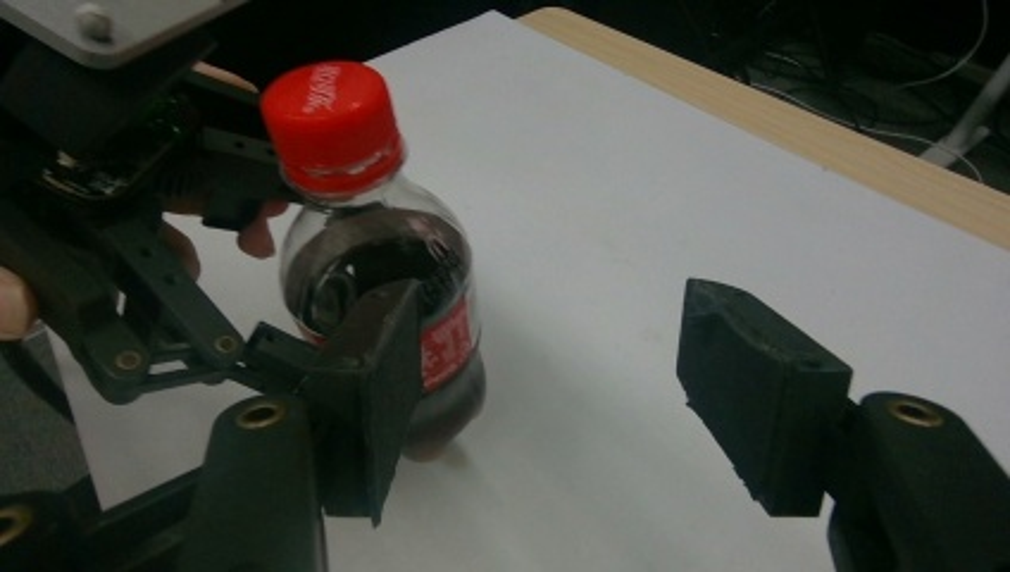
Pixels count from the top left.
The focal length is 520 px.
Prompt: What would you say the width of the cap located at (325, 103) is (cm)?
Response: That'd be about 2.9 cm.

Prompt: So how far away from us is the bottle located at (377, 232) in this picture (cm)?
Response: The depth is 14.1 cm.

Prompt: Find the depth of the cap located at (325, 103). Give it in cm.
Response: Approximately 11.5 cm.

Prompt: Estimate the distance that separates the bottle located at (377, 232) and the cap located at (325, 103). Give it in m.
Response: It comes to 0.038 m.

